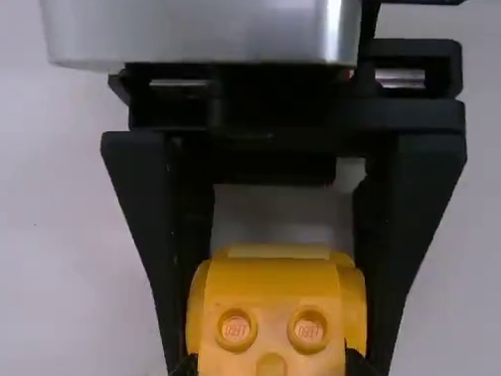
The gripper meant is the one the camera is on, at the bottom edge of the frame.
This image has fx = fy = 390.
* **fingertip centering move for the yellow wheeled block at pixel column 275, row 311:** Right 0.1 centimetres; up 1.8 centimetres
